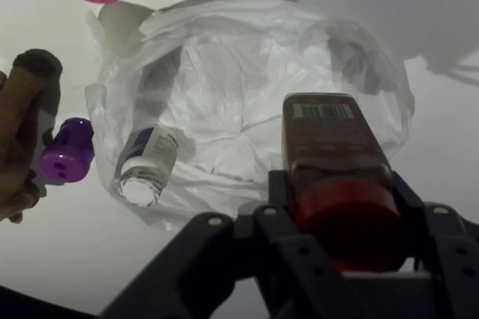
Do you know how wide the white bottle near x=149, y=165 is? About 44 millimeters across.
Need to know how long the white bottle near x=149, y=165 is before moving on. Roughly 84 millimeters.
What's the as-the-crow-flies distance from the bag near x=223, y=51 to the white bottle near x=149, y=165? ~127 millimeters
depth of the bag Somewhere near 328 millimeters.
